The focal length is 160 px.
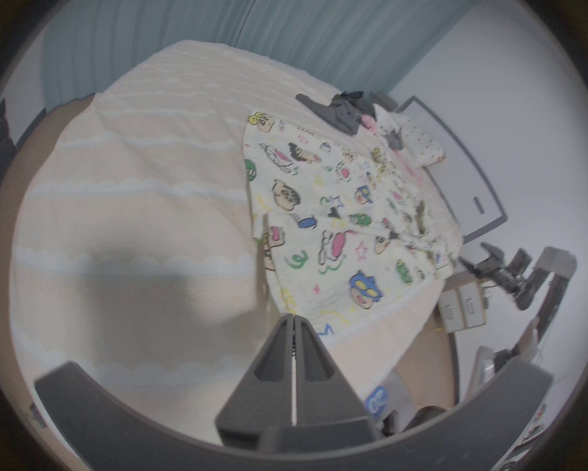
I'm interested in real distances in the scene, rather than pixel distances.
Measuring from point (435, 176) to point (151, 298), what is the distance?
1840mm

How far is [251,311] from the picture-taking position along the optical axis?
0.387 ft

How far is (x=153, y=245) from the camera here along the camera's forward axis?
0.10 metres

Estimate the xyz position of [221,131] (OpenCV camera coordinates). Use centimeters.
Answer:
(-10.0, -14.5, 18.9)

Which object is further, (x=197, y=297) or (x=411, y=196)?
(x=411, y=196)

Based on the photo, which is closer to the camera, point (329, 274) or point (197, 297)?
point (197, 297)

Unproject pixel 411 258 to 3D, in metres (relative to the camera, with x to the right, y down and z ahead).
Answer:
(0.215, 0.043, 0.256)

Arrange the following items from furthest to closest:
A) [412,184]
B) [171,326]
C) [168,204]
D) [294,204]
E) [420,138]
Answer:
1. [420,138]
2. [412,184]
3. [294,204]
4. [168,204]
5. [171,326]

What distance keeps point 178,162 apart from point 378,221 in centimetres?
31.3

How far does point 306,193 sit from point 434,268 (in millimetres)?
371

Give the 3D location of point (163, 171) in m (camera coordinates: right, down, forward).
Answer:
(-0.132, -0.065, 0.130)

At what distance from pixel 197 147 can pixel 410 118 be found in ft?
6.56

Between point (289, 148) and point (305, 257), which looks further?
point (289, 148)

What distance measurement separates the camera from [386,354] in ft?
0.52

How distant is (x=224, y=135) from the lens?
18.8 cm

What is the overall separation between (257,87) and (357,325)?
1.759ft

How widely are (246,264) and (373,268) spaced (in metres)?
0.15

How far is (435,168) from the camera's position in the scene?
3.658 feet

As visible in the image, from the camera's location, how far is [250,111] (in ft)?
0.81

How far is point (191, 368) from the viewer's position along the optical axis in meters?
0.08

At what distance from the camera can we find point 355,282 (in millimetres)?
155

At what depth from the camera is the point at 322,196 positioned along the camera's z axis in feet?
0.72

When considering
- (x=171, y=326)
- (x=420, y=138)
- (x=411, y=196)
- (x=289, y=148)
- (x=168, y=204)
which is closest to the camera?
(x=171, y=326)
